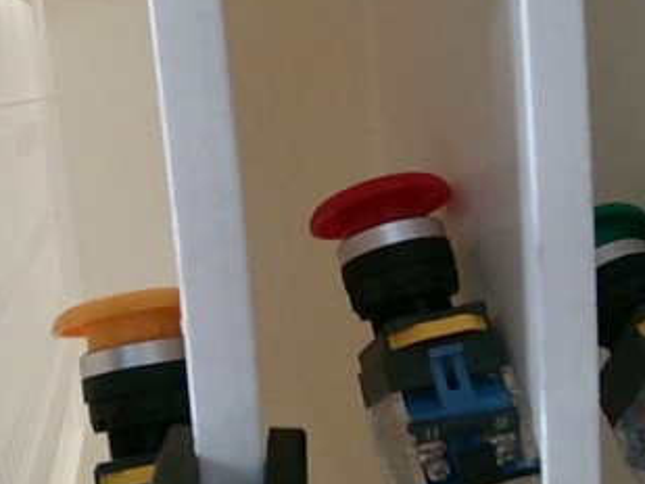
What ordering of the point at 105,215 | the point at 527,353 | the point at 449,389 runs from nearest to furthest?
the point at 527,353 < the point at 449,389 < the point at 105,215

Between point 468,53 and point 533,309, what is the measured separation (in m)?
0.058

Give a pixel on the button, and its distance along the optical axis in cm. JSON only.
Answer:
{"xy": [126, 389], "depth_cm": 19.7}

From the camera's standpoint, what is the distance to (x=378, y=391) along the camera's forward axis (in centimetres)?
19.7

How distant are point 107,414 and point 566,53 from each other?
134mm

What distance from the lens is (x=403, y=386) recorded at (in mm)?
189

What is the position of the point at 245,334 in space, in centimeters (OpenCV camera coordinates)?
(-1.4, 1.6, 14.3)

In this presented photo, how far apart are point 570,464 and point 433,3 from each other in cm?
11.0

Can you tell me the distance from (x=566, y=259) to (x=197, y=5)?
8.4 cm

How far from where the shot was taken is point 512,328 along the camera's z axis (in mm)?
178

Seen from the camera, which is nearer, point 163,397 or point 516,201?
point 516,201

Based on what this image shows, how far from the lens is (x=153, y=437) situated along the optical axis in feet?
0.644

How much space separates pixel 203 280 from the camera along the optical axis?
139mm

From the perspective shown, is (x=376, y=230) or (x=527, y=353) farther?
(x=376, y=230)

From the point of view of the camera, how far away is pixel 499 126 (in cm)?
16.5

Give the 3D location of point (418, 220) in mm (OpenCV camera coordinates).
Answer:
(24, -6, 205)

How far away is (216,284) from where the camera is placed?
0.140 m

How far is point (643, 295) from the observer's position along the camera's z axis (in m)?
0.221
